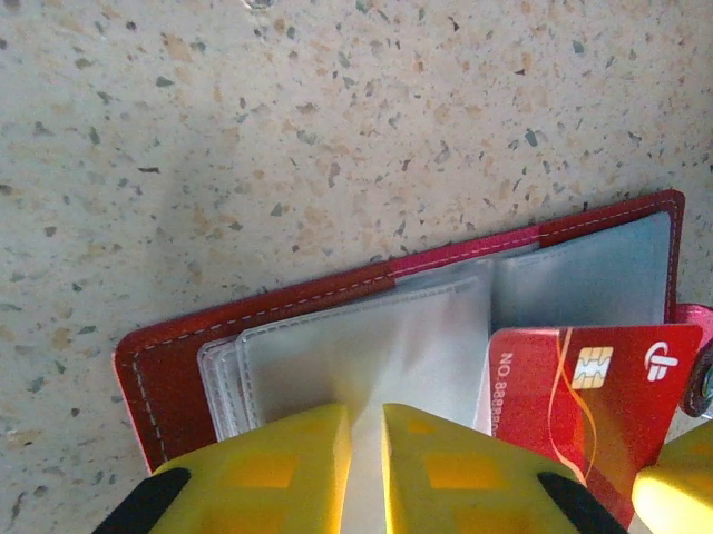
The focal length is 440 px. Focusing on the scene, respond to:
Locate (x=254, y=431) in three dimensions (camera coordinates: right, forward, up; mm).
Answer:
(-18, 76, -29)

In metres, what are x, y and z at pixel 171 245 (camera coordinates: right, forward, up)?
(-0.034, 0.080, 0.004)

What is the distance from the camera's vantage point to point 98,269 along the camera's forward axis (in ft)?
0.25

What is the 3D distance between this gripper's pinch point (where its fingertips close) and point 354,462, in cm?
1.1

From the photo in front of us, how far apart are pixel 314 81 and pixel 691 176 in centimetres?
13.0

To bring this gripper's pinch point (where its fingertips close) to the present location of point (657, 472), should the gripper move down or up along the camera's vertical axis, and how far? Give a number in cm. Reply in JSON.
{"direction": "down", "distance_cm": 1.9}

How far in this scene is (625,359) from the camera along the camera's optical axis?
99 millimetres

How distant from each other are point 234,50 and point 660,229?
0.414 ft

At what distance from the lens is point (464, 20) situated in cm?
9.5

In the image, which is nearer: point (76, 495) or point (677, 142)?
point (76, 495)

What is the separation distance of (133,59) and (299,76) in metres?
0.03

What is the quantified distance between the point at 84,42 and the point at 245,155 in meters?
0.03

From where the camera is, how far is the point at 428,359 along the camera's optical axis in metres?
0.10

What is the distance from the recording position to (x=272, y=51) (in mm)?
80

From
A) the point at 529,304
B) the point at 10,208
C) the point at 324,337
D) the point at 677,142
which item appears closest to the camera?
the point at 10,208

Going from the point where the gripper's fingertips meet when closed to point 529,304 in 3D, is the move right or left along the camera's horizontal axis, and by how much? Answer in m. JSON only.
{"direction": "right", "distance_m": 0.043}

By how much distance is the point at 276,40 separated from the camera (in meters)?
0.08

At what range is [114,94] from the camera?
71 mm

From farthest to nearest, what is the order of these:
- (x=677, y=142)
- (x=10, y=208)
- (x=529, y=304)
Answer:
(x=677, y=142)
(x=529, y=304)
(x=10, y=208)

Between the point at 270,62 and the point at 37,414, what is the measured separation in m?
0.08

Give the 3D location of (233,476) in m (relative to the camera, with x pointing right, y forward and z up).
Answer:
(-0.019, 0.066, -0.032)

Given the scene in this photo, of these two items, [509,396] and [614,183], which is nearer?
[509,396]

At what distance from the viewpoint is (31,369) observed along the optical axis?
0.245 feet

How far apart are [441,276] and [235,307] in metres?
0.05

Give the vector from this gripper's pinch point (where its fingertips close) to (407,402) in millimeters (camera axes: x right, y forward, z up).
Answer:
(10, 5, 3)

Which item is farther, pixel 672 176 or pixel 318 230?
pixel 672 176

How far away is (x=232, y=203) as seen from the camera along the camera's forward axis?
0.272ft
